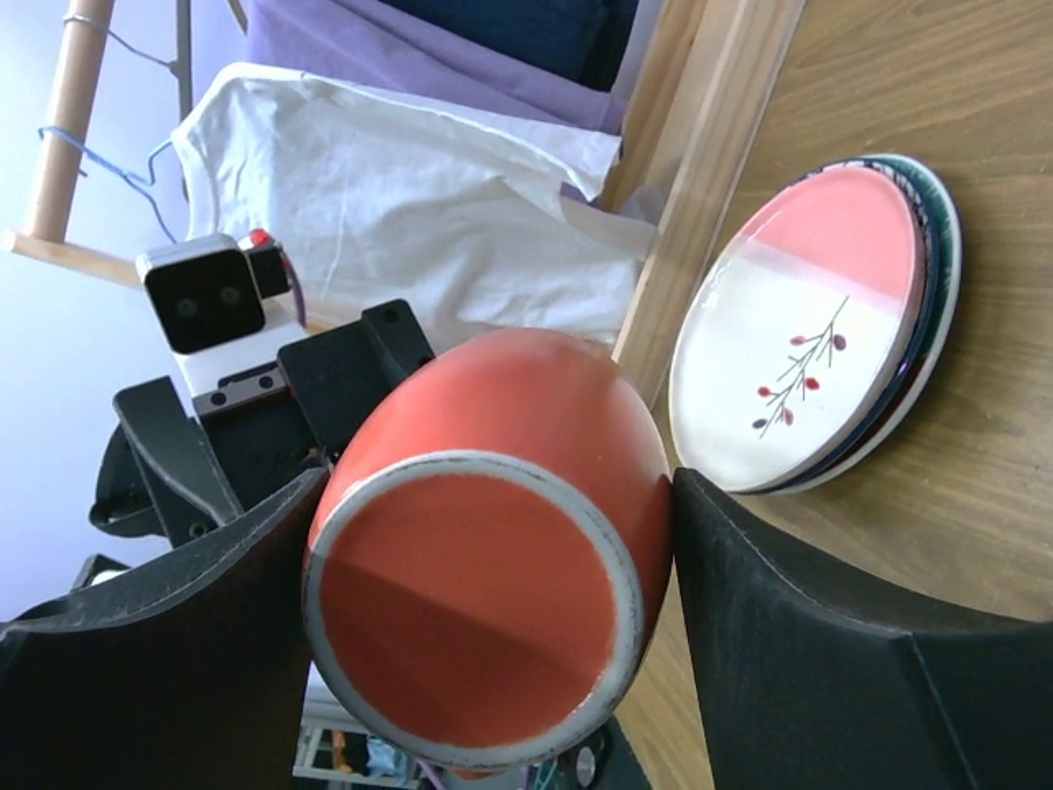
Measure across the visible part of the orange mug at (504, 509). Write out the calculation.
Real size ≈ 9.0 cm
Edges: (422, 758), (563, 335)
Size in the image = √((563 - 422)² + (758 - 335)²) = 446 px
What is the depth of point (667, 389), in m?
0.599
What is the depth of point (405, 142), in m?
0.454
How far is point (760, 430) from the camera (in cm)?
38.3
